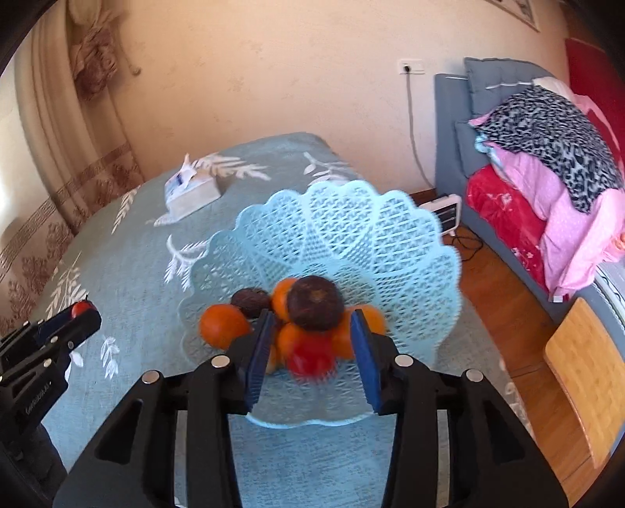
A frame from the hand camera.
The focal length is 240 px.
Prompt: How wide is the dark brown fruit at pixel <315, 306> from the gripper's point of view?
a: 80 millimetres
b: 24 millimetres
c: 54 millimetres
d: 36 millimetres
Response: d

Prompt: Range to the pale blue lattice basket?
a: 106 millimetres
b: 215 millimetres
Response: b

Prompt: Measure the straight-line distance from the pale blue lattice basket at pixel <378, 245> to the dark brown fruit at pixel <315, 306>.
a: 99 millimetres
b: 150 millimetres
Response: a

